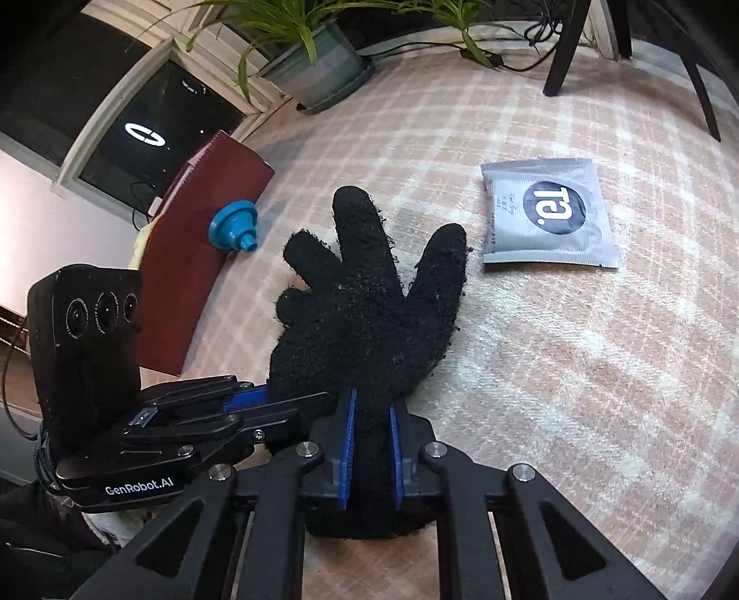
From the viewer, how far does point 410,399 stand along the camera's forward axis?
145 millimetres

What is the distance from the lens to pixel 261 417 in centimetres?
10.7

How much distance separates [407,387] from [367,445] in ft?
0.10

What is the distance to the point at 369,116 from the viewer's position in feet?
0.86

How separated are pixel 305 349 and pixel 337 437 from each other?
59 mm

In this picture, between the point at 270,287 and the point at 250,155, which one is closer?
the point at 270,287

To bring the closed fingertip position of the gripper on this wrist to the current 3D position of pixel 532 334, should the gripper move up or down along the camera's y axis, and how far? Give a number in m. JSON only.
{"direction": "up", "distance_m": 0.030}

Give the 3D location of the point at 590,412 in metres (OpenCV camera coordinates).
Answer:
(0.098, 0.041, 0.094)

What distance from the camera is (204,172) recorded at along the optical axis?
0.872 feet

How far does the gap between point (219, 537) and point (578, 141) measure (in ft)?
0.85

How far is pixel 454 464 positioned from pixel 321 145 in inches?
13.60

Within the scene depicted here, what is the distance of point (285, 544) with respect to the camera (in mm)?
45

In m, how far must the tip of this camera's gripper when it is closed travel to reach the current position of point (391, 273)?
0.07

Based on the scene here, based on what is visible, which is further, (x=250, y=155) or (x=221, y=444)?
(x=250, y=155)

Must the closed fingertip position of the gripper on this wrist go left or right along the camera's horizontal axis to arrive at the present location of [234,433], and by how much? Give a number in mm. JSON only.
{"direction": "left", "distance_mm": 53}

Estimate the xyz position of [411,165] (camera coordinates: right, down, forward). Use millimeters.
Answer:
(32, -121, 199)

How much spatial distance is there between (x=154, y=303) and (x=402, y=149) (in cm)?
31.4

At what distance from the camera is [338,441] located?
0.09m

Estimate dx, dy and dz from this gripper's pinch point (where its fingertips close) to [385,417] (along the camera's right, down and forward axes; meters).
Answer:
(0.006, 0.004, -0.015)

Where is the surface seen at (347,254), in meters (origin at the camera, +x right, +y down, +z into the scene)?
(-0.013, -0.037, 0.159)

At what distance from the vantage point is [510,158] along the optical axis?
15.4 cm

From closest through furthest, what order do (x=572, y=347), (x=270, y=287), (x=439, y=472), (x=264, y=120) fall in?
(x=439, y=472)
(x=572, y=347)
(x=270, y=287)
(x=264, y=120)

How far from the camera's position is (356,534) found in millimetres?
100

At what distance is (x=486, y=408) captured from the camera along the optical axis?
0.12m

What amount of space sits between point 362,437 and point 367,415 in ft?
0.04

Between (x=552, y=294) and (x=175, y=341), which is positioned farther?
(x=175, y=341)

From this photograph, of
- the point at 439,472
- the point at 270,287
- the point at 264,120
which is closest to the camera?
the point at 439,472
